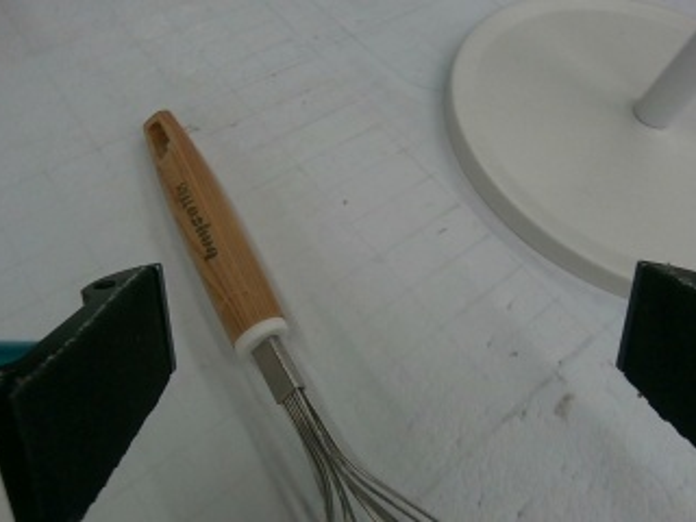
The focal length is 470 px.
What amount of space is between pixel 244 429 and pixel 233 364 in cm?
2.3

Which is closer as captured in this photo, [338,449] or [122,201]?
[338,449]

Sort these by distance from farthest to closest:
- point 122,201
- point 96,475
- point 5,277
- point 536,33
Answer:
point 536,33 → point 122,201 → point 5,277 → point 96,475

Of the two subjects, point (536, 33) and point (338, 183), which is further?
point (536, 33)

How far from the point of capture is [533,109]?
23.1 centimetres

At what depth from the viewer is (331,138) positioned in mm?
226

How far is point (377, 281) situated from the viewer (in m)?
0.190

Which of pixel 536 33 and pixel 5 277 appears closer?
pixel 5 277

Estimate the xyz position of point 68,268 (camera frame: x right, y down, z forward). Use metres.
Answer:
(-0.108, 0.003, 0.180)

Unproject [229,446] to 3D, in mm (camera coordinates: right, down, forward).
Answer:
(-39, 61, 154)

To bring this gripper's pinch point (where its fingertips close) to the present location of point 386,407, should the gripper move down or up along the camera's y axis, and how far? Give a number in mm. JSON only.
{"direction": "down", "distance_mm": 45}

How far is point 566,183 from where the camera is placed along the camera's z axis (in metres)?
0.208

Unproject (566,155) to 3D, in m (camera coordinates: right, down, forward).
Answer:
(0.100, -0.048, 0.217)

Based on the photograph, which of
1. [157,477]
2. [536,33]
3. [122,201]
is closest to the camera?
[157,477]

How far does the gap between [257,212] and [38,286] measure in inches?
3.45

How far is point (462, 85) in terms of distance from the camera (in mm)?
236

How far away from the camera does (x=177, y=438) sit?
154 millimetres

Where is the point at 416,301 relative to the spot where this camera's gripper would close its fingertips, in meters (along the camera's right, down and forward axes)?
(0.019, 0.009, 0.074)

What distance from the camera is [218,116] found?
227mm

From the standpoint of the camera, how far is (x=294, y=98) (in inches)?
9.33

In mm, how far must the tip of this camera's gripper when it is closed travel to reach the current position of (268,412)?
74

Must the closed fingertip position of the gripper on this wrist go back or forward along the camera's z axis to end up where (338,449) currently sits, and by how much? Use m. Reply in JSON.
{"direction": "forward", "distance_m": 0.044}

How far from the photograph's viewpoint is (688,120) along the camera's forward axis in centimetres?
23.8

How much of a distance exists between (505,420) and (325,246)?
94 millimetres

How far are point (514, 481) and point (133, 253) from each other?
0.532 ft

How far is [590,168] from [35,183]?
0.243 meters
